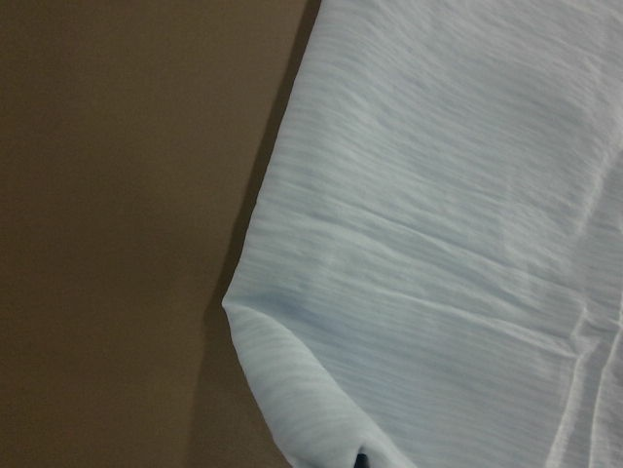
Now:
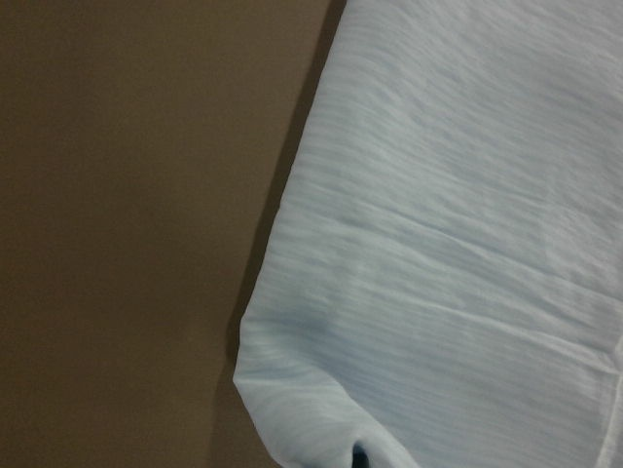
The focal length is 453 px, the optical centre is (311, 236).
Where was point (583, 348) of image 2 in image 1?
[539, 334]
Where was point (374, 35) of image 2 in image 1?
[343, 45]
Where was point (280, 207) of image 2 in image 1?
[257, 204]
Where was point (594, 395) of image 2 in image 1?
[550, 378]
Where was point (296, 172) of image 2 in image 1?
[271, 171]
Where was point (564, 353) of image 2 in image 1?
[521, 339]
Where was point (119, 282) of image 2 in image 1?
[106, 272]
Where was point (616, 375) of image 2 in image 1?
[574, 358]
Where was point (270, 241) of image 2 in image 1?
[246, 235]
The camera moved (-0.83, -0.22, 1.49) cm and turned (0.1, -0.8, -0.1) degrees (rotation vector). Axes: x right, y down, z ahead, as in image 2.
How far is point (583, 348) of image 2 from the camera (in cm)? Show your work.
Same point in image 1: (539, 334)
Lens distortion: small
Corrected for the turn = (539, 334) rotated by (-0.1, 0.8, 0.1) degrees = (547, 336)
Parallax in x = 547 - 583 = -36 px
Pixels from centre = 547 - 311 = 236 px
Depth = (focal length × move right - pixels from centre × move ahead) / parallax = (453 × (-0.83) - 236 × 1.49) / (-36) = (-375.99 - 351.64) / (-36) = -727.63 / (-36) = 20.2 cm
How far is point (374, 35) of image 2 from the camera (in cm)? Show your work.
Same point in image 1: (343, 45)
Lens distortion: small
Corrected for the turn = (343, 45) rotated by (-0.1, 0.8, 0.1) degrees = (350, 46)
Parallax in x = 350 - 374 = -24 px
Pixels from centre = 350 - 311 = 39 px
Depth = (focal length × move right - pixels from centre × move ahead) / parallax = (453 × (-0.83) - 39 × 1.49) / (-24) = (-375.99 - 58.11) / (-24) = -434.1 / (-24) = 18.1 cm
